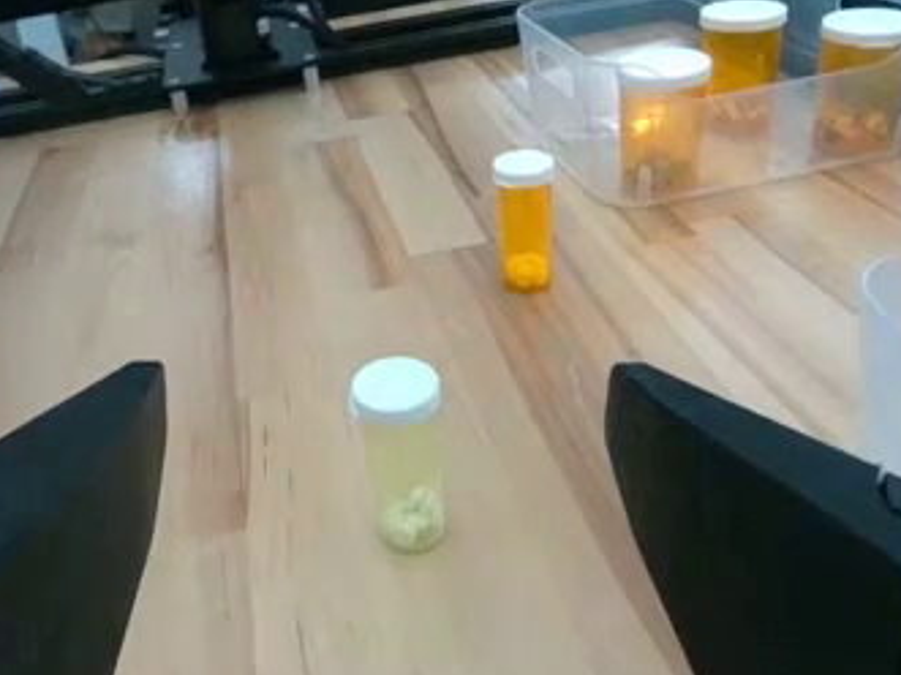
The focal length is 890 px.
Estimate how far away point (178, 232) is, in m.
0.527
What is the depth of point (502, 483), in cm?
31.3
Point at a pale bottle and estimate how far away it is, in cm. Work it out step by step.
Position in the image: (398, 450)
Edges: (367, 454), (443, 452)
Span in pixels = √((443 - 367)² + (454 - 452)²) = 76 px
Real span ≈ 2.4 cm
Distance from the camera = focal length · real span / span in pixels = 890 · 2.4 / 76 = 28.1 cm
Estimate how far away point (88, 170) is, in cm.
64.2
